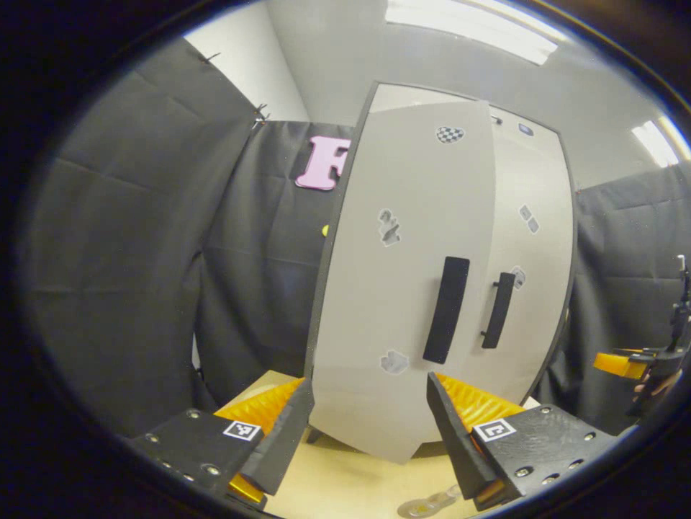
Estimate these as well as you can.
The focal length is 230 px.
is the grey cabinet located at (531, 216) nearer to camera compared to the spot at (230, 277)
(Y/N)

Y

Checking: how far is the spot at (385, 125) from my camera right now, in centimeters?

38.2 centimeters or so.

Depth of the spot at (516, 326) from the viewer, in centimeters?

It's about 34.9 centimeters away.

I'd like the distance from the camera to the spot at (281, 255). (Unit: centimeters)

Estimated at 91.5 centimeters.

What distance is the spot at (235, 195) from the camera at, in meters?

It's 0.942 meters away.

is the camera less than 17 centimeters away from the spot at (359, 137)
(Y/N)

N

